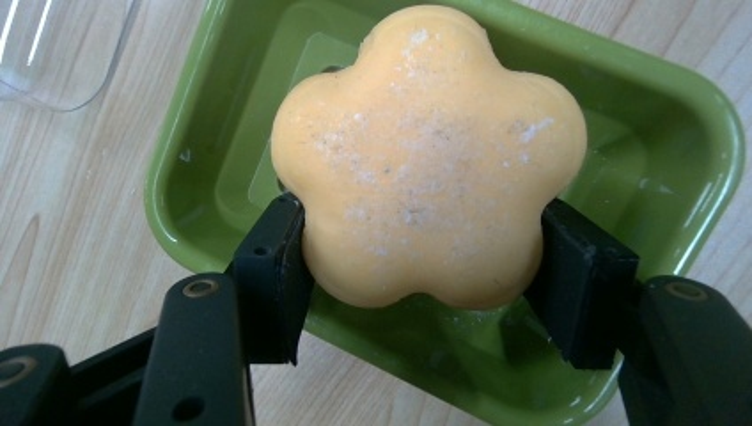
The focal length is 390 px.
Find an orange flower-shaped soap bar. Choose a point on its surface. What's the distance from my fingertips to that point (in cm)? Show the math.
Where the fingertips would meet: pixel (410, 220), depth ≈ 11.2 cm
Orange flower-shaped soap bar: pixel (430, 139), depth ≈ 6.2 cm
Ahead = object depth − fingertip depth = 6.2 − 11.2 = -5.0 cm
Right of the fingertips ≈ -0.1 cm
Down from the fingertips ≈ -1.4 cm
Distance = √(ahead² + right² + down²) = √((-5.0)² + (-0.1)² + (-1.4)²) = 5.2 cm
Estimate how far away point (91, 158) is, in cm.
13.8
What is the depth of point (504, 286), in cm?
6.7
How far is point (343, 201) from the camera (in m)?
0.064
